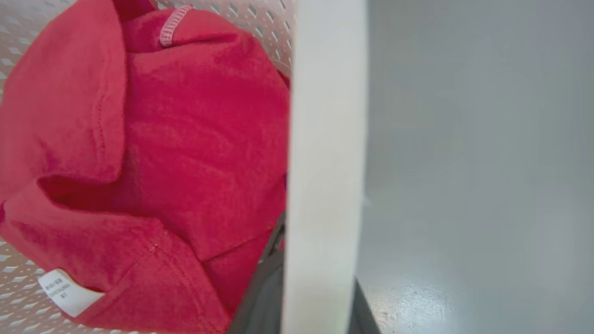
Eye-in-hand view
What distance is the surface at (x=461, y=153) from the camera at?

0.207 m

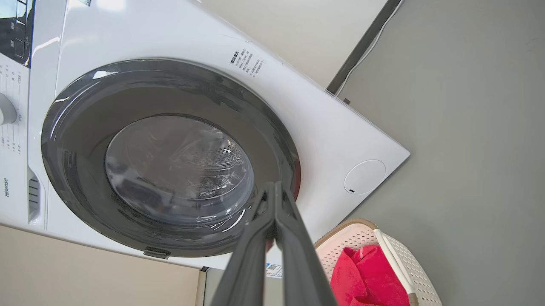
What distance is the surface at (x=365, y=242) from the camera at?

0.486 m

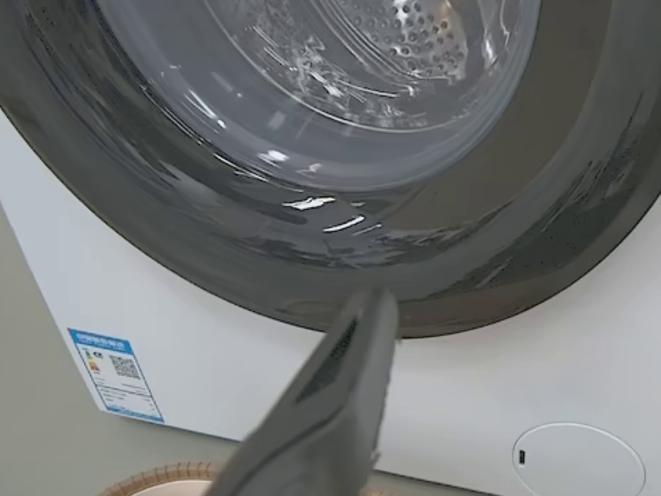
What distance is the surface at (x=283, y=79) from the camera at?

0.505 m

